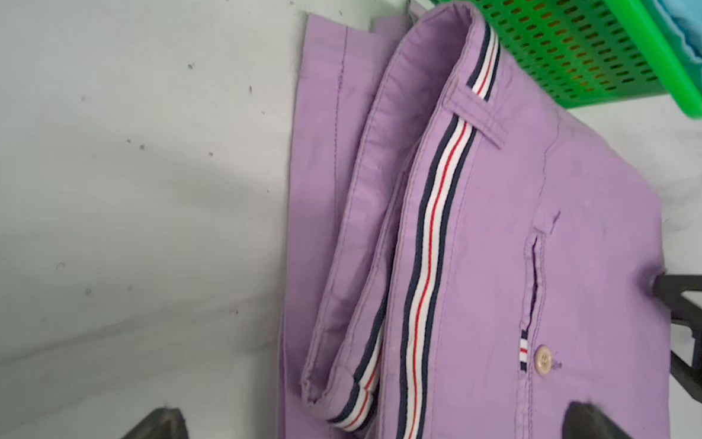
Input: Which is closest to the camera between the spot at pixel (579, 228) and the spot at pixel (458, 346)? Tell me briefly.
Output: The spot at pixel (458, 346) sits closer.
Input: the camera and the spot at pixel (369, 125) more than 7cm apart?
Output: Yep.
Input: If I'm looking through this camera, how far away is the spot at pixel (99, 358)? Tell me briefly.
Output: About 12.7cm from the camera.
Input: Distance of the spot at pixel (153, 110) from the lens? Tell me briefly.
Output: That's 14.3cm.
Input: Is the spot at pixel (199, 394) more remote from the camera than the spot at pixel (463, 10)?
Output: Nope.
Input: Please determine how far apart the spot at pixel (99, 358) and the spot at pixel (199, 394) are. Tell me briefly.
Output: My estimate is 3.5cm.
Input: What's the length of the vector from the spot at pixel (458, 346) to the spot at pixel (579, 228)? Tell me briefly.
Output: Looks like 12.2cm.
